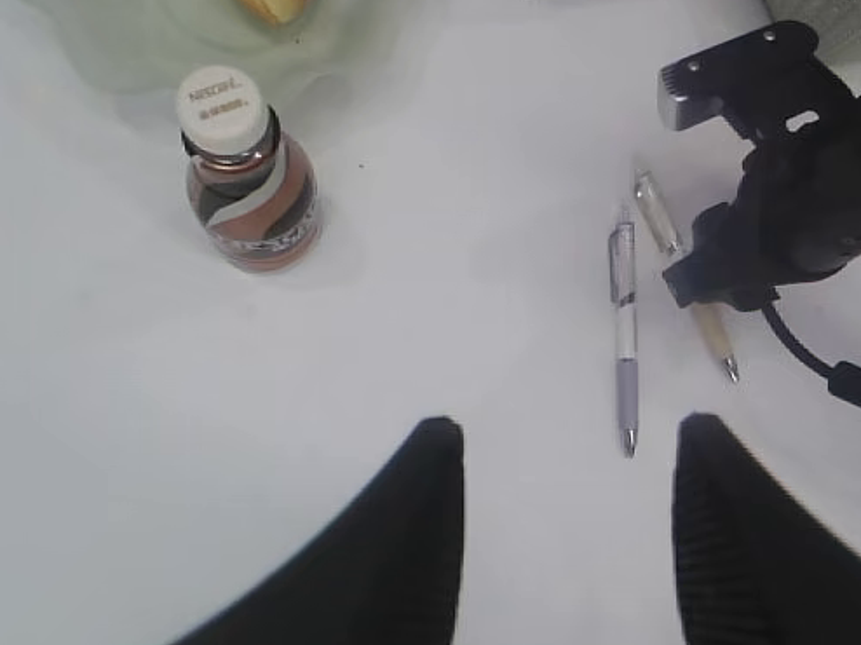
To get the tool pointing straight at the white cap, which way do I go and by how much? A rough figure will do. 5 inches left and 0 inches up should do it.
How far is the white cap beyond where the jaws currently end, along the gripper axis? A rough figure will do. 9 inches in the pointing direction.
